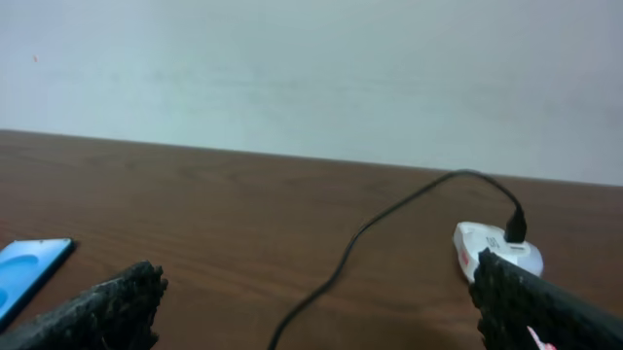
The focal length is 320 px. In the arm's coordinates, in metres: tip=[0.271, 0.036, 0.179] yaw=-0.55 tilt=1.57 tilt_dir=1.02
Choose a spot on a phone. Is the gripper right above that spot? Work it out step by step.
Phone: pixel (28, 267)
Going straight down, the gripper lands: below the image
Gap right in the image ~ -0.313 m
Gap up in the image ~ 0.197 m
Image right, in the arm's axes = (cos(yaw), sin(yaw)) = (cos(-0.55), sin(-0.55)) = (0.853, -0.523)
Image up, in the arm's axes = (-sin(yaw), cos(yaw)) = (0.523, 0.853)
Move = gap right * image right + gap up * image up = -0.313 * (0.853, -0.523) + 0.197 * (0.523, 0.853) = (-0.164, 0.332) m
Goal = tip + move = (0.271, 0.036) + (-0.164, 0.332) = (0.107, 0.368) m
Length of the move = sqrt((-0.164)**2 + 0.332**2) = 0.370 m
Lined up (within 0.02 m)? 0.370 >= 0.02, so no
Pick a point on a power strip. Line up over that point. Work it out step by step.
Power strip: pixel (492, 242)
Going straight down, the gripper lands: below the image
Gap right in the image ~ 0.183 m
Gap up in the image ~ 0.189 m
Image right, in the arm's axes = (cos(yaw), sin(yaw)) = (cos(-0.55), sin(-0.55)) = (0.853, -0.523)
Image up, in the arm's axes = (-sin(yaw), cos(yaw)) = (0.523, 0.853)
Move = gap right * image right + gap up * image up = 0.183 * (0.853, -0.523) + 0.189 * (0.523, 0.853) = (0.255, 0.066) m
Goal = tip + move = (0.271, 0.036) + (0.255, 0.066) = (0.526, 0.102) m
Length of the move = sqrt(0.255**2 + 0.066**2) = 0.263 m
Lined up before moving (within 0.02 m)? 0.263 >= 0.02, so no
